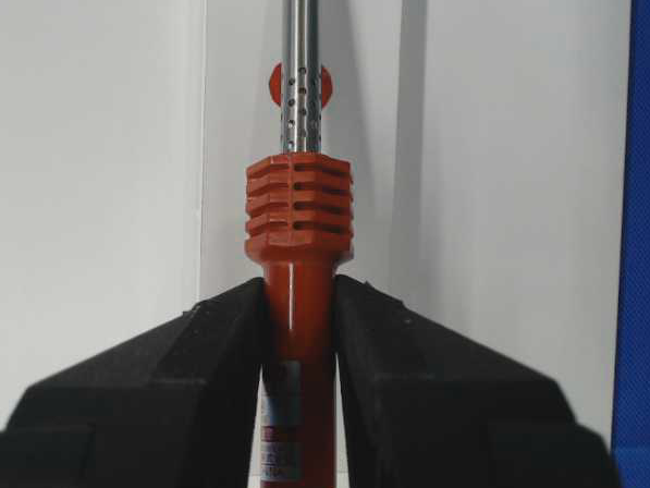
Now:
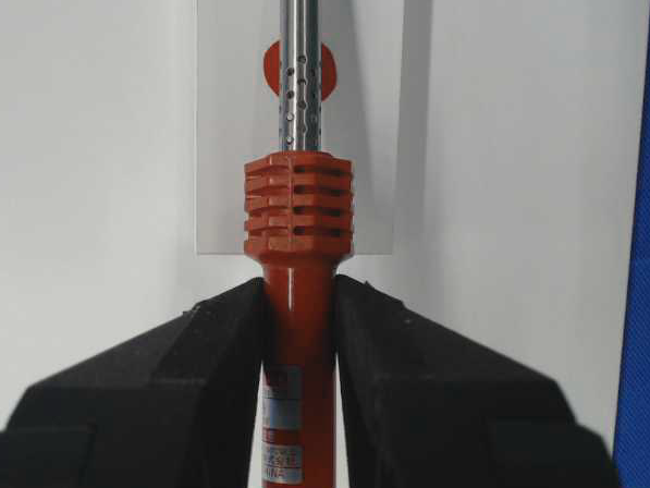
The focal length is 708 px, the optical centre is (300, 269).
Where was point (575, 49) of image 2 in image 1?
[552, 266]
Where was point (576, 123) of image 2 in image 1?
[554, 333]
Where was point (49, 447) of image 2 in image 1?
on the gripper
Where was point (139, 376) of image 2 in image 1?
on the gripper
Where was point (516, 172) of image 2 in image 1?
hidden
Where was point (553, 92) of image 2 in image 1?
[532, 304]
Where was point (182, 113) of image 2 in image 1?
hidden
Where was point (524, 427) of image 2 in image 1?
on the gripper
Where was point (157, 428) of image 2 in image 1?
on the gripper
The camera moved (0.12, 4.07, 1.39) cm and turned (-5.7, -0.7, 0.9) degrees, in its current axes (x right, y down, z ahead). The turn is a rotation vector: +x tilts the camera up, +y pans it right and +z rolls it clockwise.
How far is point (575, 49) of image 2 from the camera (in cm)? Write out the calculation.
Match in image 1: (552, 266)
Lens distortion: small
With the camera's turn undone = (552, 266) rotated by (5.7, 0.7, -0.9) degrees = (563, 191)
Parallax in y = 191 − 49 = 142 px
Pixels from centre = 191 − 269 = -78 px
Depth = (focal length × move down − pixels from centre × move ahead) / parallax = (708 × 4.07 − (-78) × 1.39) / 142 = (2881.56 − (-108.42)) / 142 = 2989.98 / 142 = 21.1 cm
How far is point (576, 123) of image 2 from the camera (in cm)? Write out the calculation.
Match in image 1: (554, 333)
Lens distortion: small
With the camera's turn undone = (554, 333) rotated by (5.7, 0.7, -0.9) degrees = (563, 258)
Parallax in y = 258 − 123 = 135 px
Pixels from centre = 258 − 269 = -11 px
Depth = (focal length × move down − pixels from centre × move ahead) / parallax = (708 × 4.07 − (-11) × 1.39) / 135 = (2881.56 − (-15.29)) / 135 = 2896.85 / 135 = 21.5 cm
